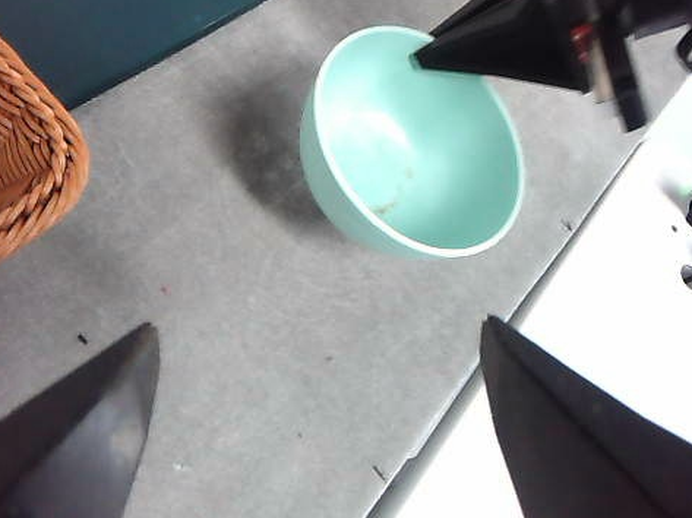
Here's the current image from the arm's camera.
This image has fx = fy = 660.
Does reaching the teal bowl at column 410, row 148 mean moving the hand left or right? Right
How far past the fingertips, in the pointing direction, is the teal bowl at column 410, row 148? ~26.6 centimeters
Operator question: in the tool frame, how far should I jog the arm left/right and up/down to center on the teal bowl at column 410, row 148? 5.0 centimeters right / 4.8 centimeters down
